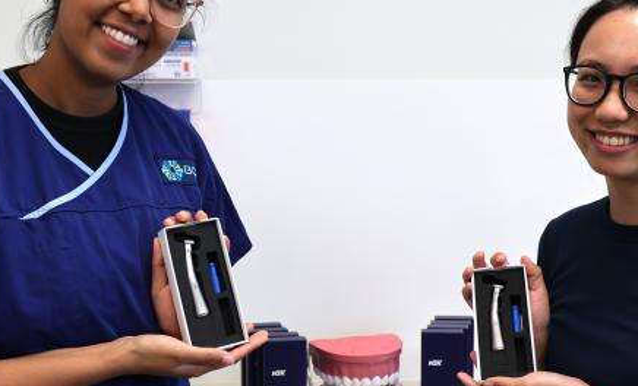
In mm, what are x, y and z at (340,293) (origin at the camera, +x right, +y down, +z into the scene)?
(61, 285, 2081)

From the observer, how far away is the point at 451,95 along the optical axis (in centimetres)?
205

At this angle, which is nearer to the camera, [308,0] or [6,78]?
[6,78]

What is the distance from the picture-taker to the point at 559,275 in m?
1.19

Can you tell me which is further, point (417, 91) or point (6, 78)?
point (417, 91)

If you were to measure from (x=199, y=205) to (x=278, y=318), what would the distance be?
957mm

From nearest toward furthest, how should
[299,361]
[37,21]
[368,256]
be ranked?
1. [37,21]
2. [299,361]
3. [368,256]

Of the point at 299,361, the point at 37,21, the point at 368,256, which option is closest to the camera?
the point at 37,21

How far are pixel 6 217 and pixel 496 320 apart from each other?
75cm

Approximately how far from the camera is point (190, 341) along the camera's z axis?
1.06 metres

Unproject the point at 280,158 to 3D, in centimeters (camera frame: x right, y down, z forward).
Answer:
(-11, -10, 204)

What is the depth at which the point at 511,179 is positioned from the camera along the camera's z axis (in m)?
2.08

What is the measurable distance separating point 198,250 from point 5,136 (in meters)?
0.32

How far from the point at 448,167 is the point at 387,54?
369 millimetres

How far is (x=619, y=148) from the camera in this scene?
1013mm

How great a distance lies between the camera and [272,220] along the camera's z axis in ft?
6.74

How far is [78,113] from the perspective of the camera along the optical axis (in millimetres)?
1075

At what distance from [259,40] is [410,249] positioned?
735 mm

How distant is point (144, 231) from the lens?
107 centimetres

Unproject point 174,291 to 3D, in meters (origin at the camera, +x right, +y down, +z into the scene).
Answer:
(-0.21, 0.14, 1.05)

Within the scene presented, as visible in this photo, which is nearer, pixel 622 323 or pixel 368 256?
pixel 622 323

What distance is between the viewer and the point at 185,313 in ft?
3.48

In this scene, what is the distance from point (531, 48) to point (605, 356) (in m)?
1.21
